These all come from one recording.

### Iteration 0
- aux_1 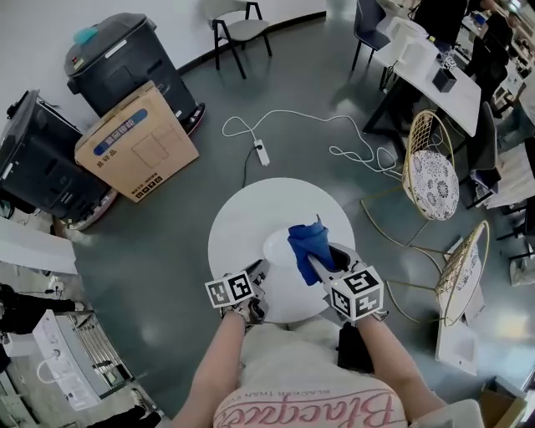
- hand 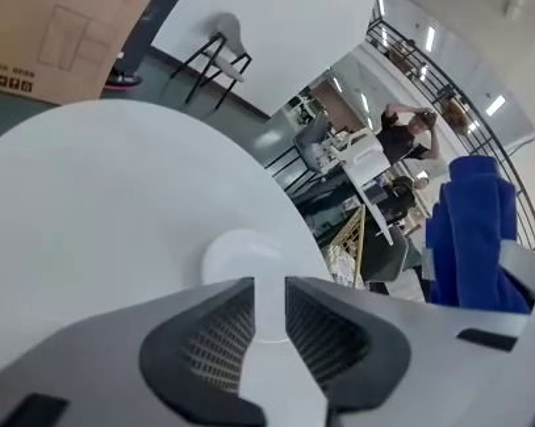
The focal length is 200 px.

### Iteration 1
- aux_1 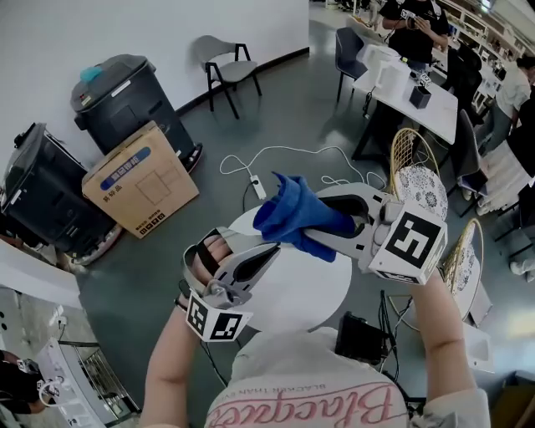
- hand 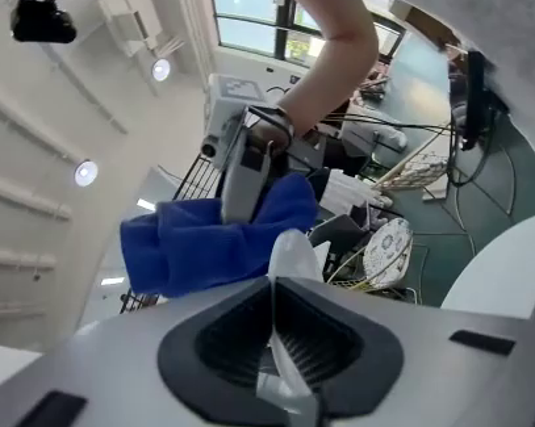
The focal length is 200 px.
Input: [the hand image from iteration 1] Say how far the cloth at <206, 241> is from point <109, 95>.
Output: About 5.83 m apart.
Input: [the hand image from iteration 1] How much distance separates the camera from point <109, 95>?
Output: It's about 3.53 m away.
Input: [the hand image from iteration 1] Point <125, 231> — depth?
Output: Looks like 0.11 m.
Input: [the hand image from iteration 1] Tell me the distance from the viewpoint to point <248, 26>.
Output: It's 3.40 m away.
